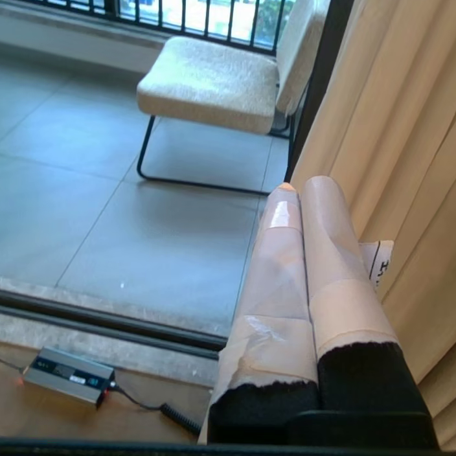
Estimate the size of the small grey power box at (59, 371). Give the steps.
Real span ≈ 21.6 cm
Endpoints: (31, 362), (107, 388)
Span in pixels = √((107 - 31)² + (388 - 362)²) = 80 px
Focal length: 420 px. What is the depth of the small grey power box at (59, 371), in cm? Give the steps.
Distance = focal length × real span / span in pixels = 420 × 21.6 / 80 = 113.4 cm
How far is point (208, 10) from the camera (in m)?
2.16
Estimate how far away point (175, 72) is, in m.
1.65
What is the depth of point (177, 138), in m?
2.03
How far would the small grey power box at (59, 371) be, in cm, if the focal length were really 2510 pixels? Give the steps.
Distance = focal length × real span / span in pixels = 2510 × 21.6 / 80 = 677.7 cm
